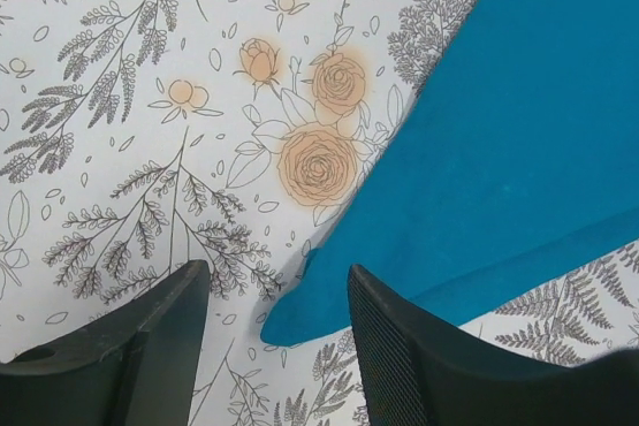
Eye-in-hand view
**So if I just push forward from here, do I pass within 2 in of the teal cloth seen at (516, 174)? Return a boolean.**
False

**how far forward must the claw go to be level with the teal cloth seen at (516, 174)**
Around 0.081 m

